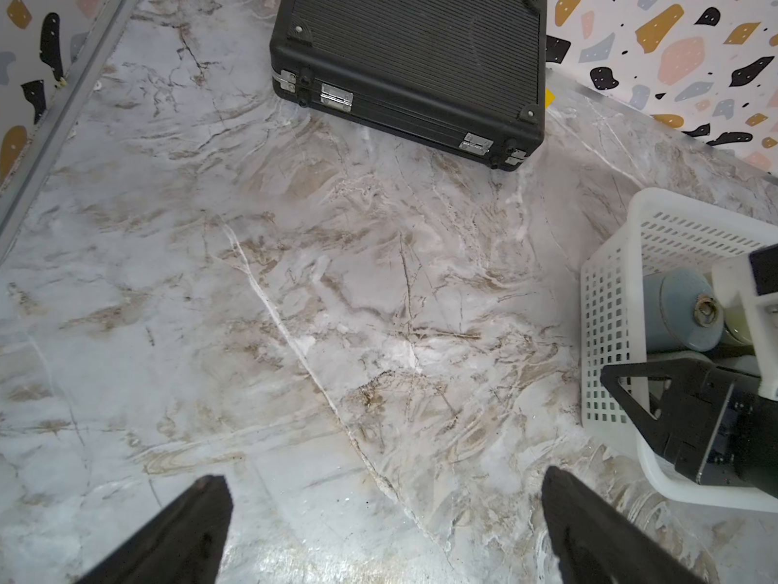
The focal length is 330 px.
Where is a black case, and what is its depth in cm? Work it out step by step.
Pixel: (429, 69)
Edges: (273, 85), (544, 85)
Span in the image = 544 − 273 = 271 px
True span ≈ 29.7 cm
Depth = focal length × true span / span in the image = 330 × 29.7 / 271 = 36.2 cm
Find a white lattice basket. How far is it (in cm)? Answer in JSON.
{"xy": [675, 232], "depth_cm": 34.7}
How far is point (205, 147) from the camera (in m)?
0.327
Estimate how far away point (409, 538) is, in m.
0.301
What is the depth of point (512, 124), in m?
0.348
